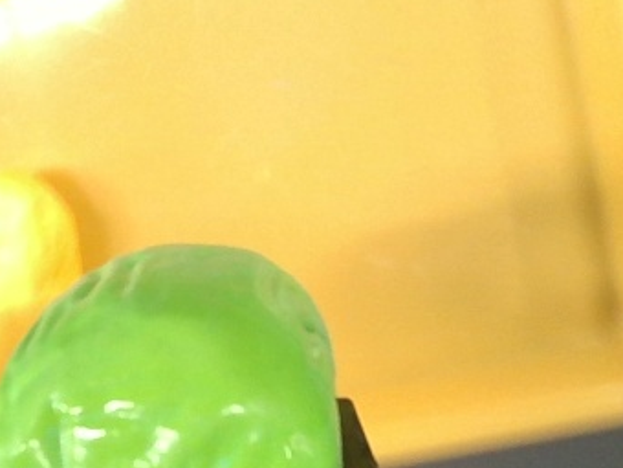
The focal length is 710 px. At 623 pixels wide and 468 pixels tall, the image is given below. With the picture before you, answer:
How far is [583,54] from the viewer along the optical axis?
309 mm

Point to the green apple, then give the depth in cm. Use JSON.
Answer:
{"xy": [160, 445], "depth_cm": 10.5}

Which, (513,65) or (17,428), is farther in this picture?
(513,65)

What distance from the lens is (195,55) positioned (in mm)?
299

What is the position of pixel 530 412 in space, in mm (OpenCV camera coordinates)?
(90, 74, 317)

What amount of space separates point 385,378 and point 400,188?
8.8 cm

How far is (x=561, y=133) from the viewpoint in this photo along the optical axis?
317 millimetres

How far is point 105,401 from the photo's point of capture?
106mm

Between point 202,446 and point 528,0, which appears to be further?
point 528,0

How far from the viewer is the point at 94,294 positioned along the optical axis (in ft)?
0.408

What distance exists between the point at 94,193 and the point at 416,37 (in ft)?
0.510

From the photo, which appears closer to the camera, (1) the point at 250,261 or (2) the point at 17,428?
(2) the point at 17,428

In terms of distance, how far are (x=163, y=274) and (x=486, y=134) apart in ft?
0.715

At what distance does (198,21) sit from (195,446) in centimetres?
22.8

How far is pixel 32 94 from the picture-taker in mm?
297

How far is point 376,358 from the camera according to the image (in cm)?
33.3

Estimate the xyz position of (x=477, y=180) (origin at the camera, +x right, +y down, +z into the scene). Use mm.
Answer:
(70, -23, 319)

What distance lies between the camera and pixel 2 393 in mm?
112

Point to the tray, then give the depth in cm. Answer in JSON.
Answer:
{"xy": [350, 114], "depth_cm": 30.9}
